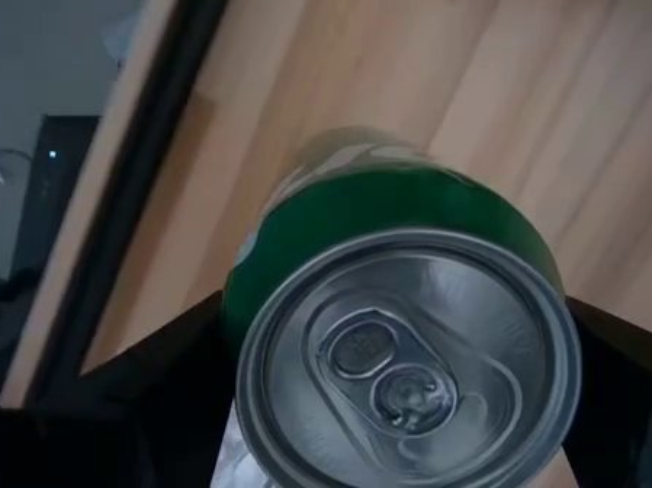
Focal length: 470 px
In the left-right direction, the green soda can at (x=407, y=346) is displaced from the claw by 0.1 inches right.
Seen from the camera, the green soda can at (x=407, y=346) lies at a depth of 3.1 inches.
